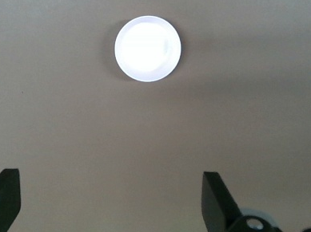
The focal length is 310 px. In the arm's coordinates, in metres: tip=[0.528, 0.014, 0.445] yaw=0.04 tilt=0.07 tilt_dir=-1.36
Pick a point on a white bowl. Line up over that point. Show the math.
White bowl: pixel (148, 49)
Where the gripper would land: (123, 70)
Gap right in the image ~ 0.049 m
Gap up in the image ~ 0.037 m
Image right, in the arm's axes = (cos(yaw), sin(yaw)) = (cos(0.04), sin(0.04)) = (0.999, 0.040)
Image up, in the arm's axes = (-sin(yaw), cos(yaw)) = (-0.040, 0.999)
Move = gap right * image right + gap up * image up = 0.049 * (0.999, 0.040) + 0.037 * (-0.040, 0.999) = (0.047, 0.039) m
New position = tip + move = (0.528, 0.014) + (0.047, 0.039) = (0.575, 0.053) m
Distance to move = sqrt(0.047**2 + 0.039**2) = 0.061 m
Lined up to begin with (within 0.02 m)? 0.061 >= 0.02, so no
